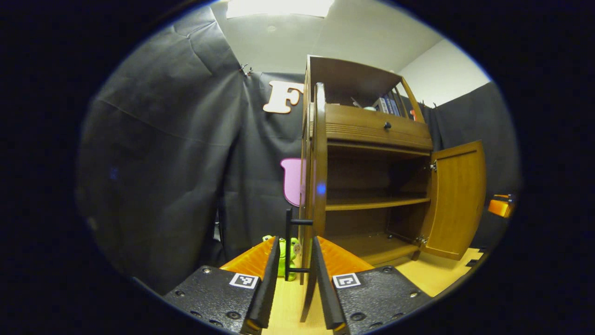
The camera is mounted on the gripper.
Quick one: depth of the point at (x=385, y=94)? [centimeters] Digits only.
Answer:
73.8
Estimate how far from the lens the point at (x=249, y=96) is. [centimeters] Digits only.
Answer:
82.5
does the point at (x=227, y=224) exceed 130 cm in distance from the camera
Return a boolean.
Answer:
false
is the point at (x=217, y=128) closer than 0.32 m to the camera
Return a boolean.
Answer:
false
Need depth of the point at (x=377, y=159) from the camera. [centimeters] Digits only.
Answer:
72.5
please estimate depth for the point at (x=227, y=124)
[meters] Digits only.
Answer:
0.645
